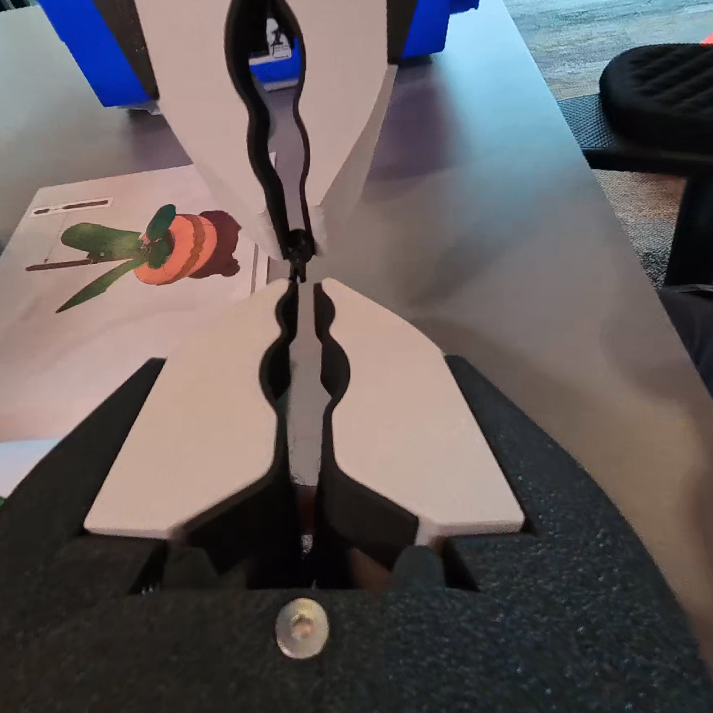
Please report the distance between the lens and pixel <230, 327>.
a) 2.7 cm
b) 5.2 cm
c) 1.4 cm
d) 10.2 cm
d)
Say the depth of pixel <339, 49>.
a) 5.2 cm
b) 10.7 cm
b)
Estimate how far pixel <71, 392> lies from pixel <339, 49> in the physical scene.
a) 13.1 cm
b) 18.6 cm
b)
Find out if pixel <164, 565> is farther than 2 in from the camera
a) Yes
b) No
a)
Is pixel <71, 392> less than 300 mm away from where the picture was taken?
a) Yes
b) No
a)
